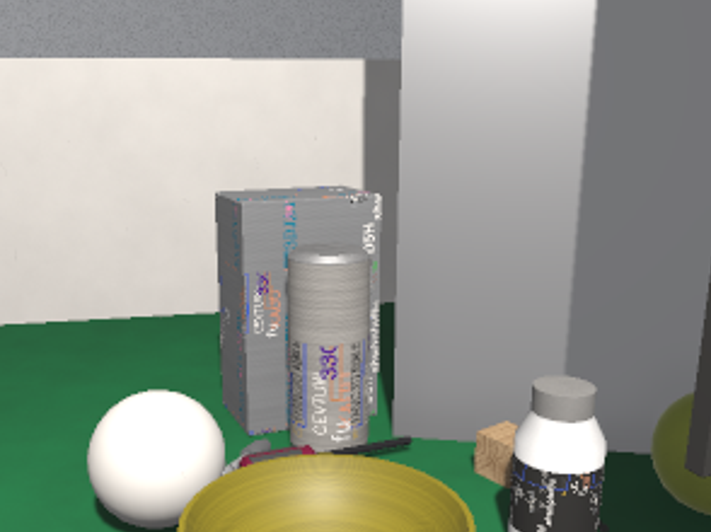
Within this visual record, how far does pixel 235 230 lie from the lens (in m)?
0.524

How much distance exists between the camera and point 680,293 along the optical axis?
1.643ft

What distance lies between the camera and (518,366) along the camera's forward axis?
1.717 feet

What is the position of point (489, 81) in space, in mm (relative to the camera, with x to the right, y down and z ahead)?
(80, -110, 490)

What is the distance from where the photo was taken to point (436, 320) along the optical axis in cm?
52.4

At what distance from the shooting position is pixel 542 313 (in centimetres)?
51.4

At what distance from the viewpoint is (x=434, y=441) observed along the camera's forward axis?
53.8cm

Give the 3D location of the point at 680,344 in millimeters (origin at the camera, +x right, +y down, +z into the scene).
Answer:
(204, 51, 507)

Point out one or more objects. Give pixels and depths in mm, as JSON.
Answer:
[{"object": "bottle", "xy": [557, 477], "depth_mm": 379}, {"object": "ball", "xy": [153, 458], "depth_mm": 388}]

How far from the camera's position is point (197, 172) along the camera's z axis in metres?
0.885

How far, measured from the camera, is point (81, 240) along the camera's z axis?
86.8 centimetres
